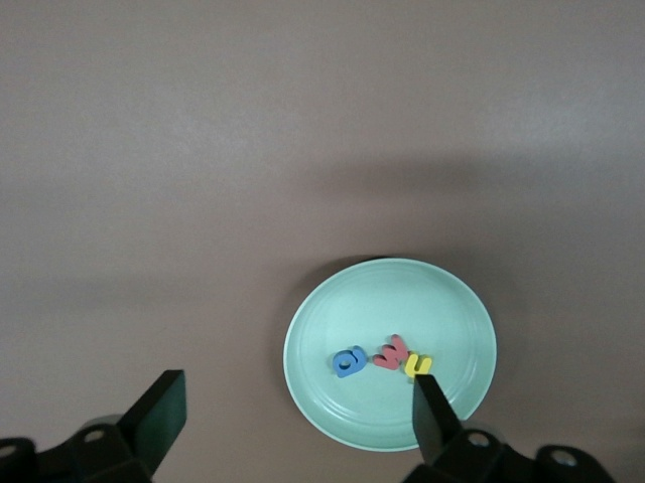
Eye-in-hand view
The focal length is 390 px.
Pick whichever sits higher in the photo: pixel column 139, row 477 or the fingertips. the fingertips
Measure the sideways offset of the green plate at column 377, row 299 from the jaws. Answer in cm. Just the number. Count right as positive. +6.0
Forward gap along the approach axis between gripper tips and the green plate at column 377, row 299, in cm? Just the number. 21.2
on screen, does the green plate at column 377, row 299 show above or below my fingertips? above
